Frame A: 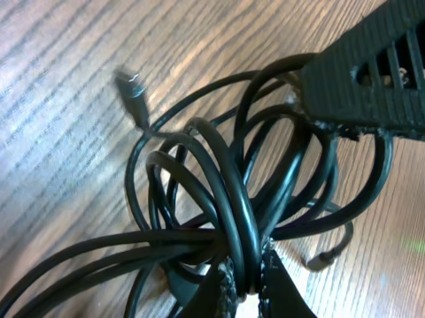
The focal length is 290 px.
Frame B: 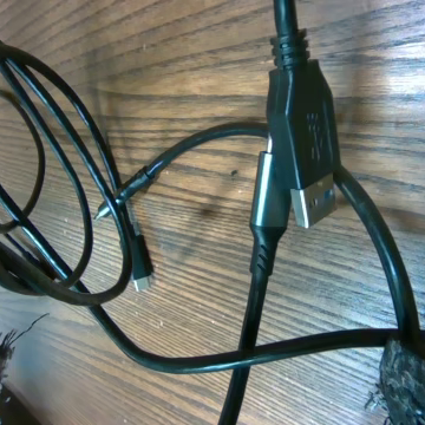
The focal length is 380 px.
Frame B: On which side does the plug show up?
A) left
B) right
B) right
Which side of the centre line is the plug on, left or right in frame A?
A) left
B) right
A) left
